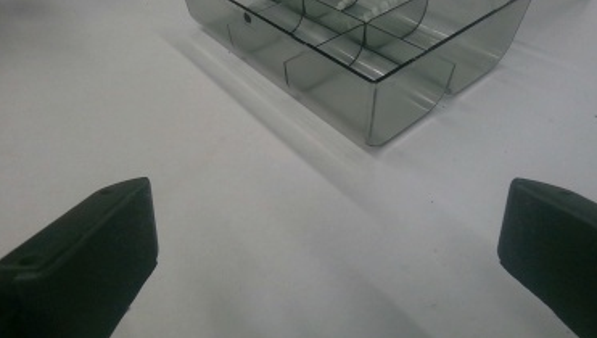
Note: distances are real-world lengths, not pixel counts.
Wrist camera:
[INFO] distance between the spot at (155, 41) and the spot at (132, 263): 23.1 cm
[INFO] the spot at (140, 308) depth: 12.8 cm
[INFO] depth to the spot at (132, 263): 7.3 cm
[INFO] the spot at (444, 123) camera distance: 18.6 cm
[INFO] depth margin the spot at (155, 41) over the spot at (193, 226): 10.9 cm
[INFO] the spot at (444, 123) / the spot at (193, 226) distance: 13.6 cm
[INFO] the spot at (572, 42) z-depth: 22.9 cm
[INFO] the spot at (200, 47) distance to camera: 24.9 cm
